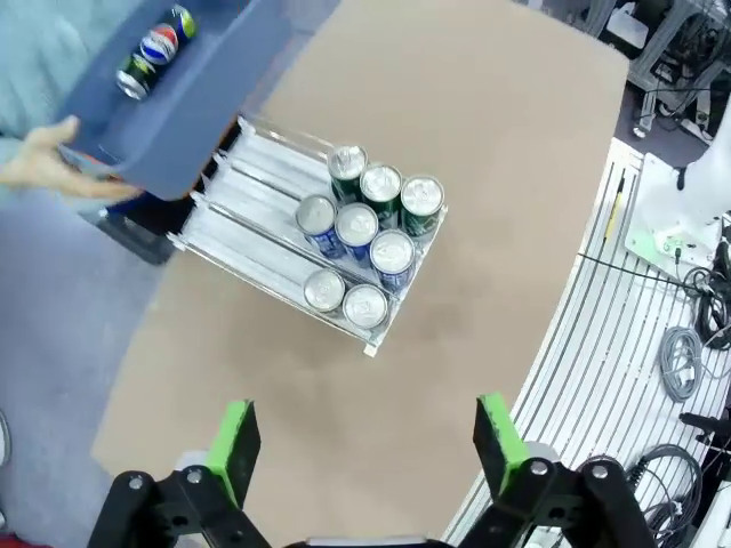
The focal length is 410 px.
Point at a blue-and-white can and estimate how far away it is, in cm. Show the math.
Pixel: (356, 225)
Edge pixels: (338, 235), (375, 235)
Span in pixels = 375 - 338 = 37 px
True span ≈ 4.3 cm
Distance = focal length · true span / span in pixels = 410 · 4.3 / 37 = 47.6 cm
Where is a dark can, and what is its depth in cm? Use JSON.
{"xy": [141, 73], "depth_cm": 39.1}
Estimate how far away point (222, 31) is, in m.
0.431
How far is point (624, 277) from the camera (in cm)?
70.9
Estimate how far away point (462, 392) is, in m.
0.574
